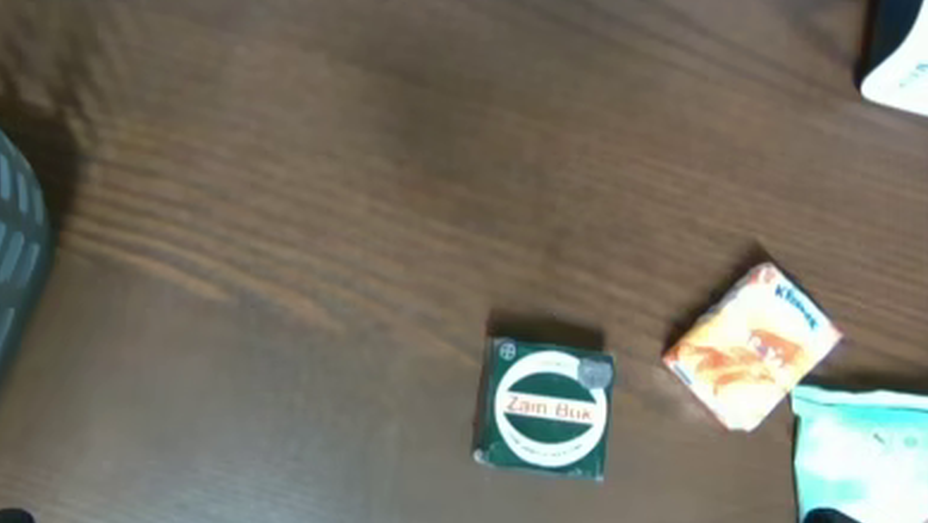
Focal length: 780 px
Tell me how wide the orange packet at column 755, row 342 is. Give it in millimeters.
About 74 mm.

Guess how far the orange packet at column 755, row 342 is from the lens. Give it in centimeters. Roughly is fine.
About 39 cm.

